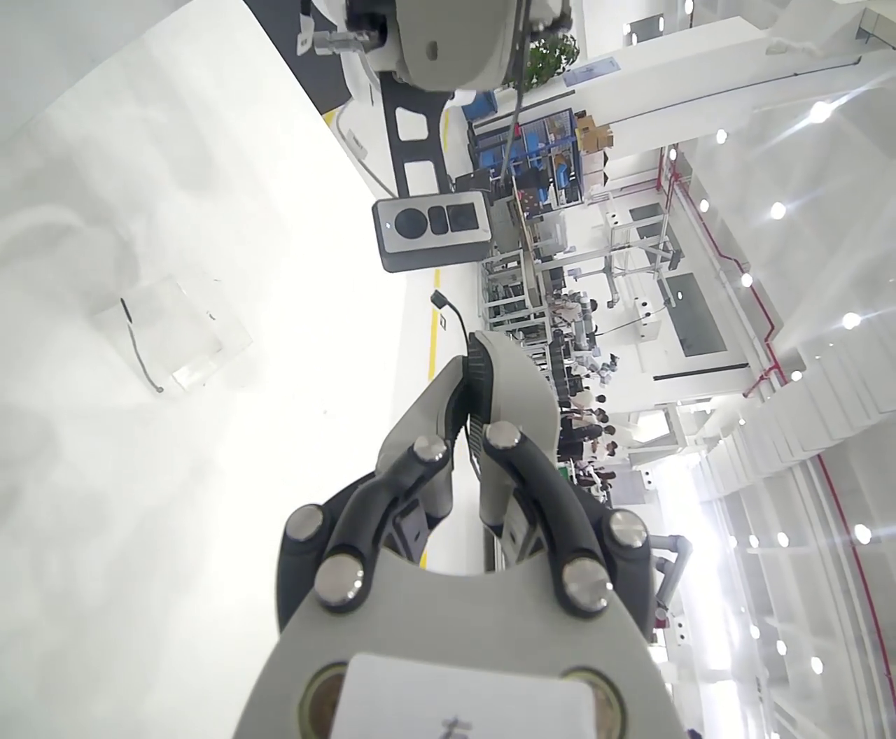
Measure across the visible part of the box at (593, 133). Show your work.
Real span ≈ 48.2 cm
Edges: (576, 135), (611, 132)
Span in the image = √((611 − 576)² + (135 − 132)²) = 35 px
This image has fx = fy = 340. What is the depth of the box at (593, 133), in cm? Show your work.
Distance = focal length × real span / span in the image = 340 × 48.2 / 35 = 468.2 cm
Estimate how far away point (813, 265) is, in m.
3.993
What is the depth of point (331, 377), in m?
0.537
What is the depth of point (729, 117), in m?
4.226
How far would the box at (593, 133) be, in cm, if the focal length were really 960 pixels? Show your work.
Distance = focal length × real span / span in the image = 960 × 48.2 / 35 = 1322.1 cm
